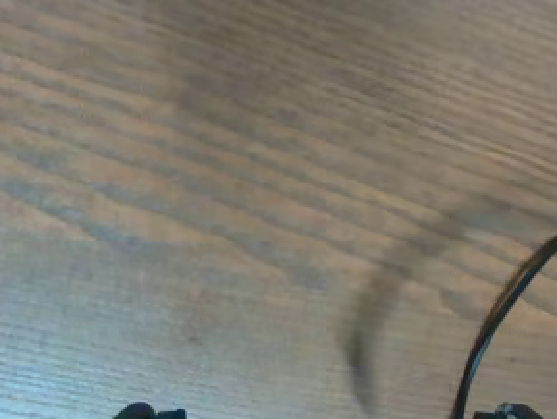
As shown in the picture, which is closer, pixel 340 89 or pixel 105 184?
pixel 105 184

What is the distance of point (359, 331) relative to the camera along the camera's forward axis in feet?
1.001

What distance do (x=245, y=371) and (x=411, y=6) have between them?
0.655 feet

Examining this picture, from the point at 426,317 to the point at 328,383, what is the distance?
6.0 centimetres

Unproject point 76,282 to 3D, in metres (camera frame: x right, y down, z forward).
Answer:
(-0.087, 0.032, 0.279)

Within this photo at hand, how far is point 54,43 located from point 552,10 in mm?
258

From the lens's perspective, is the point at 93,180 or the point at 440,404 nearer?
the point at 93,180

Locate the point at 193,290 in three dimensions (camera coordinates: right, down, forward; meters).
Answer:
(-0.038, 0.037, 0.289)

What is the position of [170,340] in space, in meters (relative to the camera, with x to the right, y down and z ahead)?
(-0.048, 0.059, 0.286)

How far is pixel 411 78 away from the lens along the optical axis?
317mm

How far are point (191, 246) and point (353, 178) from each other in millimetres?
85

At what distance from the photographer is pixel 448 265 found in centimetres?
31.7

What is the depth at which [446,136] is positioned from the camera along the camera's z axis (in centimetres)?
32.0

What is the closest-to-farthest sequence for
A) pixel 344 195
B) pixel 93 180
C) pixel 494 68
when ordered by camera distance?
pixel 93 180
pixel 344 195
pixel 494 68

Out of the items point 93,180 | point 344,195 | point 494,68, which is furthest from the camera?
point 494,68

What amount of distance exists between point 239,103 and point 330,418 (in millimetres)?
156

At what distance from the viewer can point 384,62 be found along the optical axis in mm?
314

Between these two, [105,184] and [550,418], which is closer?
[105,184]

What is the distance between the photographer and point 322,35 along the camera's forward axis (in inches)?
12.14

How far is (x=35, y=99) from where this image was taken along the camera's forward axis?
0.279 m

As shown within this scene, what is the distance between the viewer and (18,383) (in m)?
0.272

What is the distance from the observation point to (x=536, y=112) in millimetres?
333

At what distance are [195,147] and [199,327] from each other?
82 mm
